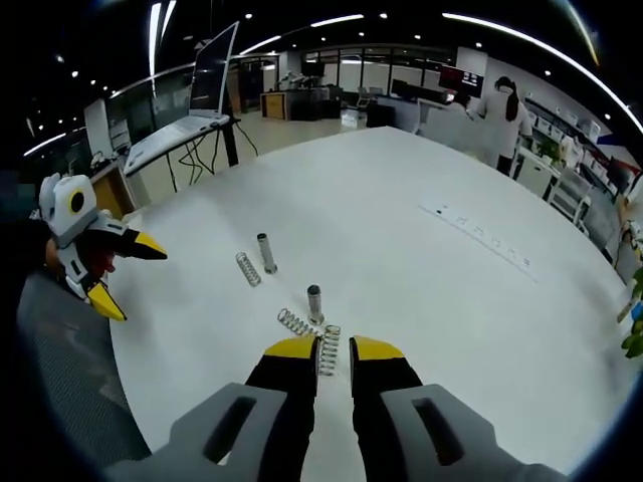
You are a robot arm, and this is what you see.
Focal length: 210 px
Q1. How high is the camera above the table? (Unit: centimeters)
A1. 20.9

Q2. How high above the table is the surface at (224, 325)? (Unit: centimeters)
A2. 0.0

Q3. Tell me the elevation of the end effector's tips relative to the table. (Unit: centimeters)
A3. 7.7

